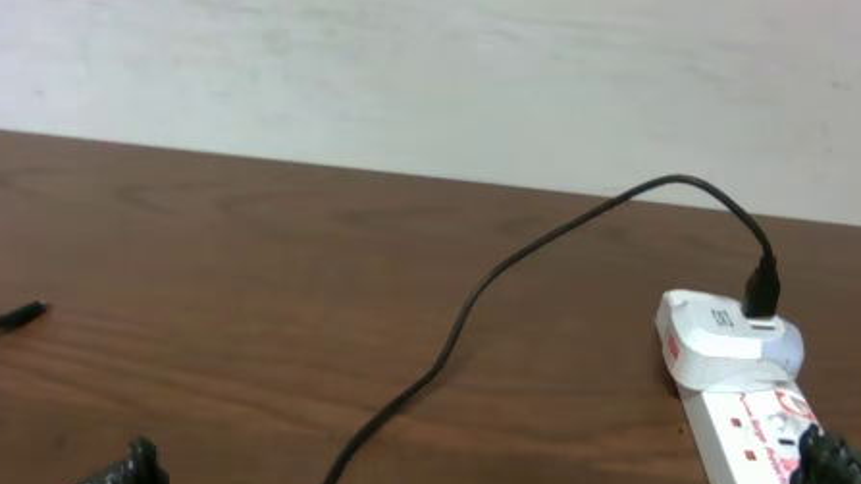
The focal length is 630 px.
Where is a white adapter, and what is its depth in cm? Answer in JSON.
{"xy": [732, 353], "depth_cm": 32.4}
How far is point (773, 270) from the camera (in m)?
0.336
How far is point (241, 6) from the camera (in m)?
0.548
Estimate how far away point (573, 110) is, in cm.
57.9
